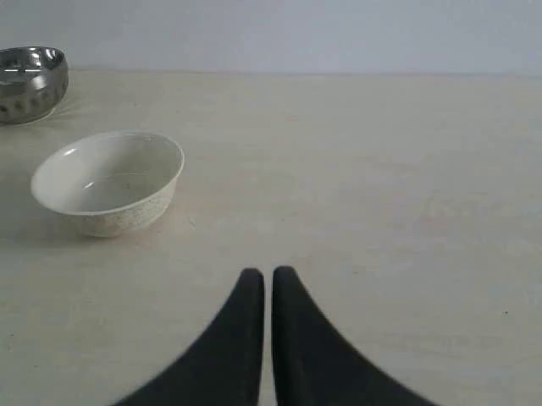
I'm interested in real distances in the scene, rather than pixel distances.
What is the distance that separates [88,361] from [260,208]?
188 millimetres

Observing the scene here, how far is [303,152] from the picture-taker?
0.475 metres

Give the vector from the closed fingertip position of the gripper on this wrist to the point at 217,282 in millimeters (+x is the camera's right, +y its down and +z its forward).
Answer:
(-40, 43, 204)

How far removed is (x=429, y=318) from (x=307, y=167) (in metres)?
0.204

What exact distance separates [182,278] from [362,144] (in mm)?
267

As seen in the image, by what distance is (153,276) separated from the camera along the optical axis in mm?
330

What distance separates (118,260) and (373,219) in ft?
0.735

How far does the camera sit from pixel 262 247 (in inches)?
13.92

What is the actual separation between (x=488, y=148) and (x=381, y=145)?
117 mm

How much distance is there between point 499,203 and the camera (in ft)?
1.294

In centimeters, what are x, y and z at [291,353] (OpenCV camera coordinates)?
(0.4, 3.0, 7.6)

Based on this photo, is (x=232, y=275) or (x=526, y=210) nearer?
(x=232, y=275)

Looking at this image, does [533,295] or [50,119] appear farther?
[50,119]

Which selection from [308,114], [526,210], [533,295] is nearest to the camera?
[533,295]

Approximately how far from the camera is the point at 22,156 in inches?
18.90

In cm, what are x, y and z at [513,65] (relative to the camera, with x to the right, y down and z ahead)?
(36.5, -18.0, 63.0)

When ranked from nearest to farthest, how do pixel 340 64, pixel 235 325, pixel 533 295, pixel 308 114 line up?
1. pixel 235 325
2. pixel 533 295
3. pixel 308 114
4. pixel 340 64

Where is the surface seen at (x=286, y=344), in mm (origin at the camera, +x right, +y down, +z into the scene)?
(3, 31, 80)

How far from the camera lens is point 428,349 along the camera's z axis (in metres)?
0.275

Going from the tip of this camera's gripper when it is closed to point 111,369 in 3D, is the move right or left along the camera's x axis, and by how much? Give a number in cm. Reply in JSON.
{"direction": "left", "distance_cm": 10.0}

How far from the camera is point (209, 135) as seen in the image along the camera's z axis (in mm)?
510

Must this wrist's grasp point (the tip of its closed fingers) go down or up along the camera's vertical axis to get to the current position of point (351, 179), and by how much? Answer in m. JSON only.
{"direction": "up", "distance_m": 0.038}

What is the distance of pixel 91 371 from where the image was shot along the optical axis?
0.267 m

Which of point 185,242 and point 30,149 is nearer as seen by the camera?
point 185,242

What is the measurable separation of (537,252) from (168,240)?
1.005 ft

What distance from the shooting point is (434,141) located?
48.8 cm

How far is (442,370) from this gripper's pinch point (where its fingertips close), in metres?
0.198
